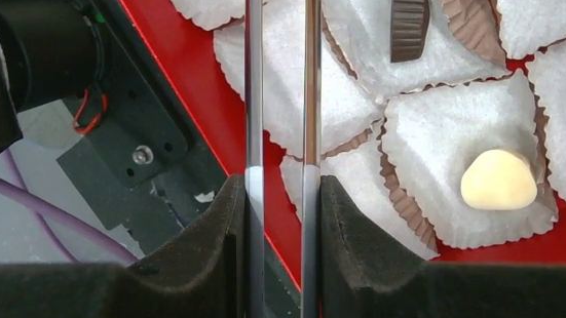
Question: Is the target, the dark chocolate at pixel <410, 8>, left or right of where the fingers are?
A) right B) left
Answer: A

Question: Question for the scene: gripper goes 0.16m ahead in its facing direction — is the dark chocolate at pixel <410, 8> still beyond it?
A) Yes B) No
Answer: B

